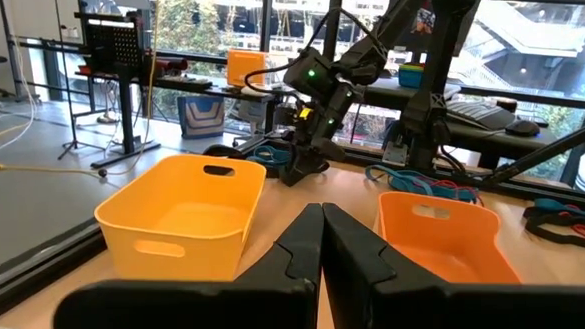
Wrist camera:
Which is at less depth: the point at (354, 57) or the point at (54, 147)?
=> The point at (354, 57).
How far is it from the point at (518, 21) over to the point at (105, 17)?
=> 3.31 m.
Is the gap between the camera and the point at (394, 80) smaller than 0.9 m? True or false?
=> False.
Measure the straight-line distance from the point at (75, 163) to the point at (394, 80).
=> 2.42 m.
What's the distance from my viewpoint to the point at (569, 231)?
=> 0.52 m.
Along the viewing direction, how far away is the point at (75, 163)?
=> 2.46 m.
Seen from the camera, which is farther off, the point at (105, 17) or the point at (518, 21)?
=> The point at (518, 21).
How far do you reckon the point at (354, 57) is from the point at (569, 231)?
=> 0.45 m.
